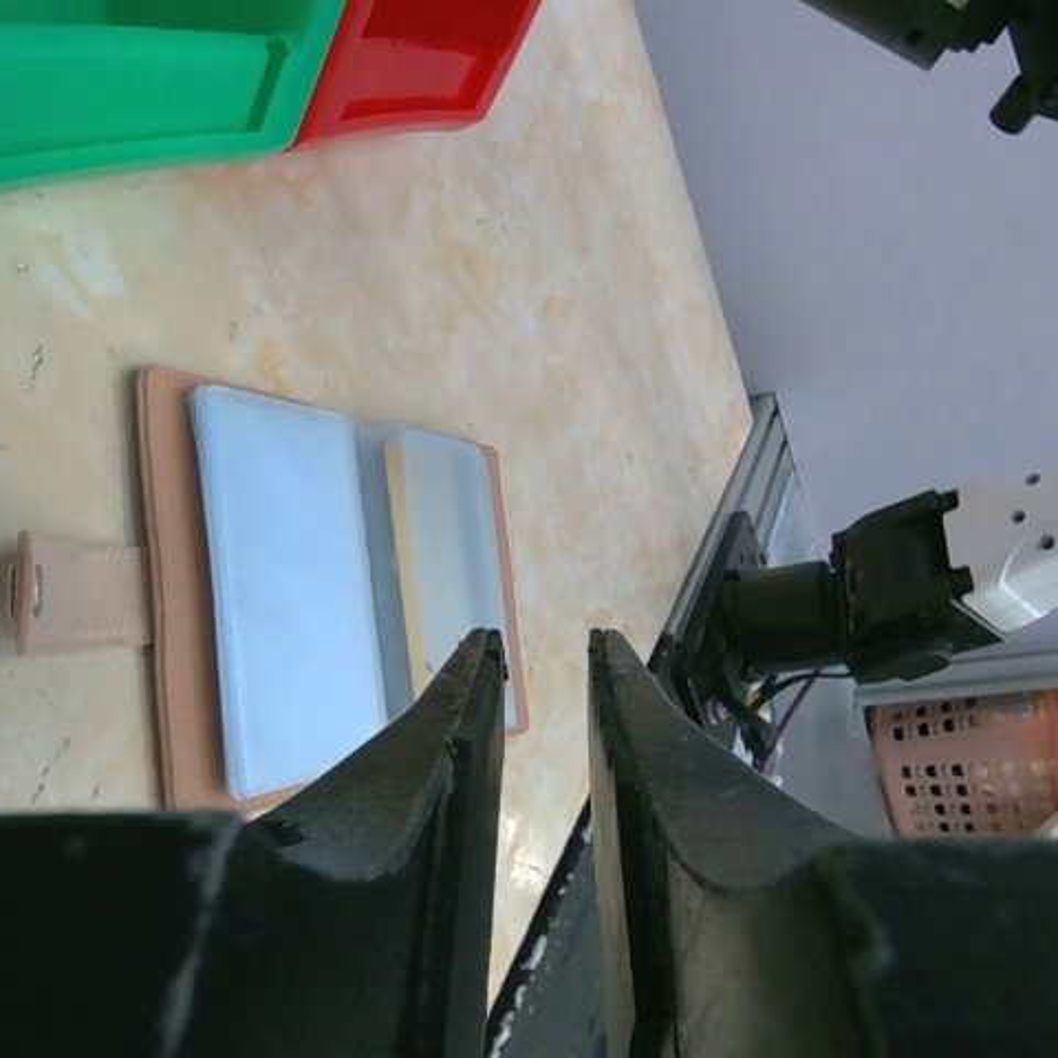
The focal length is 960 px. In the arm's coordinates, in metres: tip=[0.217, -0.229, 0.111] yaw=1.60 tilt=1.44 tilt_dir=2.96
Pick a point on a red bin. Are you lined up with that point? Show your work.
Red bin: pixel (422, 54)
Where the gripper would land if lowered straight down: (120, 733)
Error right in the image ≈ 0.024 m
Error up in the image ≈ 0.206 m
Image right, in the arm's axes = (cos(yaw), sin(yaw)) = (cos(1.60), sin(1.60)) = (-0.029, 1.000)
Image up, in the arm's axes = (-sin(yaw), cos(yaw)) = (-1.000, -0.029)
Move = error right × image right + error up × image up = 0.024 × (-0.029, 1.000) + 0.206 × (-1.000, -0.029) = (-0.207, 0.018) m
Target = tip + move = (0.217, -0.229) + (-0.207, 0.018) = (0.010, -0.211) m
Length of the move = √((-0.207)² + 0.018²) = 0.208 m
Lined up (within 0.02 m)? 0.208 ≥ 0.02, so no
